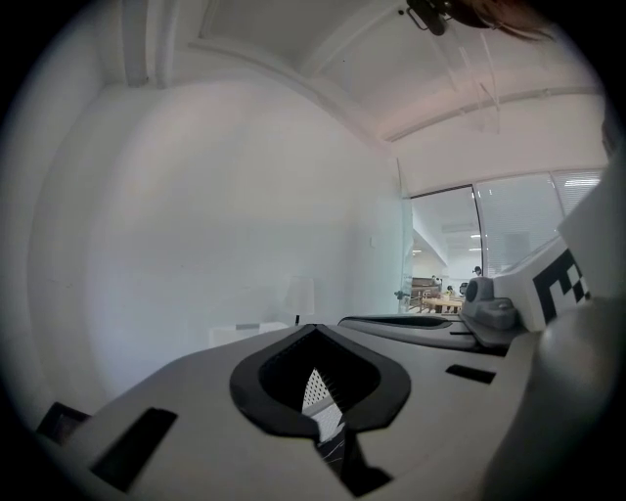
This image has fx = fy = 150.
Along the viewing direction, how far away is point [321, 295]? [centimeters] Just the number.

91.3

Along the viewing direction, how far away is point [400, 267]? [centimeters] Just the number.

164.7

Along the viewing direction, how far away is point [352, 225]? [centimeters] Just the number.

112.1

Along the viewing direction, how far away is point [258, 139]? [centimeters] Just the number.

69.6

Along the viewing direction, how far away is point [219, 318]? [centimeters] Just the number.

56.6

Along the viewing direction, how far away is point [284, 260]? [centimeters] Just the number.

77.5

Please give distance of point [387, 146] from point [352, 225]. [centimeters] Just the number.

208.1

